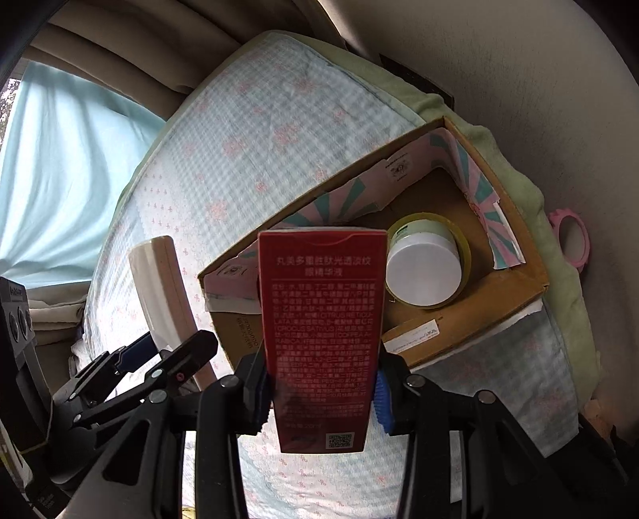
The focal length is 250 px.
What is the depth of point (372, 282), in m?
0.08
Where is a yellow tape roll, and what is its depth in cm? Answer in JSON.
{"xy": [465, 248], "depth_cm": 20.1}
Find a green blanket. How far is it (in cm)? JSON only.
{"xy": [519, 188], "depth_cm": 21.7}
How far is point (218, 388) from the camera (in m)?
0.07
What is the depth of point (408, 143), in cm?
18.0
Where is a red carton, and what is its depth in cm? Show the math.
Pixel: (324, 319)
Edge pixels: (264, 341), (381, 339)
Size in pixels = sqrt((381 - 264)^2 + (341 - 339)^2) = 117 px
Physical size ≈ 4.1 cm
Distance from the camera = focal length * physical size / size in pixels = 250 * 4.1 / 117 = 8.8 cm
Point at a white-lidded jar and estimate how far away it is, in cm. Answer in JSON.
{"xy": [423, 268], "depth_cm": 19.3}
